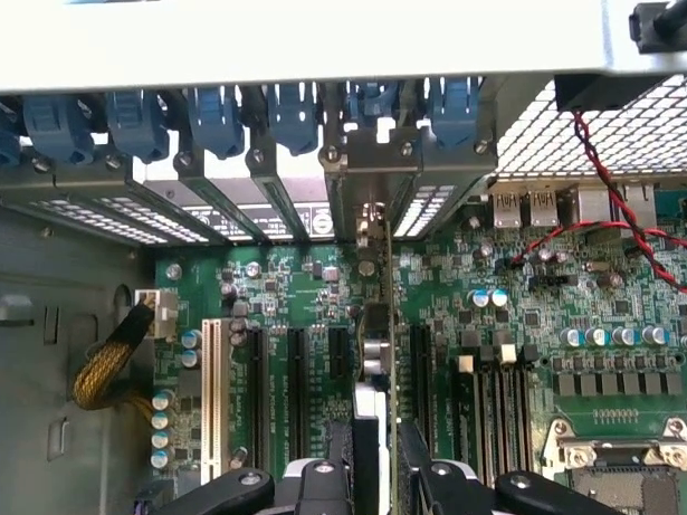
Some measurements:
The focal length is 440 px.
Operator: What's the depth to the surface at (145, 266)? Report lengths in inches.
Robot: I'd estimate 9.1 inches.
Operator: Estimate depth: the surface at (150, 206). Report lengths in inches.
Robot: Somewhere near 5.8 inches.
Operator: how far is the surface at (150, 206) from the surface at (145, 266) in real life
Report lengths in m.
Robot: ~0.093 meters
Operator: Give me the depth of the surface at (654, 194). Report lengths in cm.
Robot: Looks like 22.0 centimeters.
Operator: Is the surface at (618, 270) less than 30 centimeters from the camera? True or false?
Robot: True
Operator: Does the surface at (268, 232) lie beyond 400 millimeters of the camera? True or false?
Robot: False
